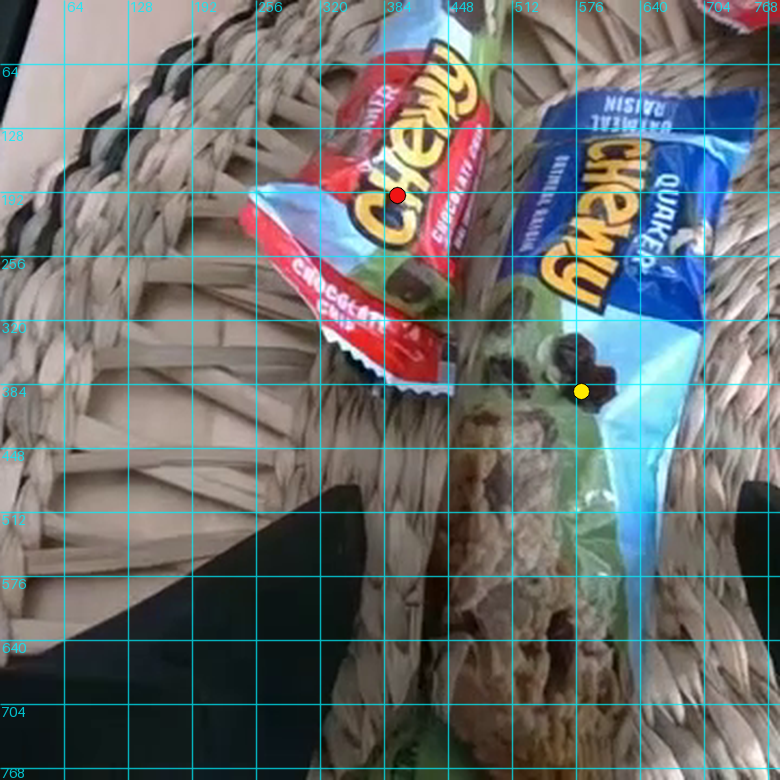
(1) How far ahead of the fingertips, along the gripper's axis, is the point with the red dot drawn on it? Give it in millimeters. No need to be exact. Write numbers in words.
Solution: sixteen millimetres
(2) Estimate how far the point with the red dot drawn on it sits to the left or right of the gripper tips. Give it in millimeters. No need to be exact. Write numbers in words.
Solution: twenty-two millimetres left
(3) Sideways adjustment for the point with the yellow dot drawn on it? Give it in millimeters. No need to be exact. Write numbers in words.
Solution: four millimetres right
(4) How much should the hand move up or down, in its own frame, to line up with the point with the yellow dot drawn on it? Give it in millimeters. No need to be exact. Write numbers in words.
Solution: twenty-two millimetres up
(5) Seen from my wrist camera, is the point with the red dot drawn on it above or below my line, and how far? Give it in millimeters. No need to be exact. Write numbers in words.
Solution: forty-six millimetres up
